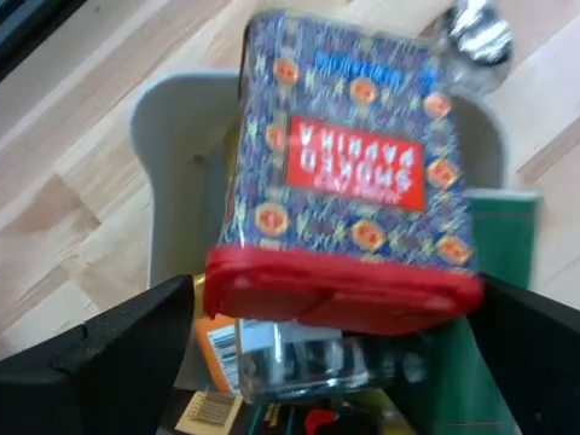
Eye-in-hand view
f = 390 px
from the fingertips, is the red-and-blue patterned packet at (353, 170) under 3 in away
Yes

